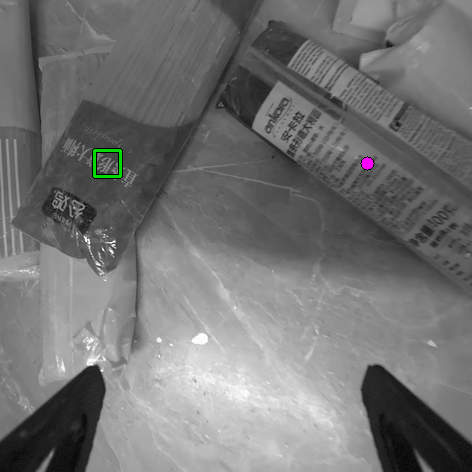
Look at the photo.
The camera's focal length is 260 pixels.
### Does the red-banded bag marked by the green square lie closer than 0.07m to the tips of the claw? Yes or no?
no

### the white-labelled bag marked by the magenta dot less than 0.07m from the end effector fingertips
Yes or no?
no

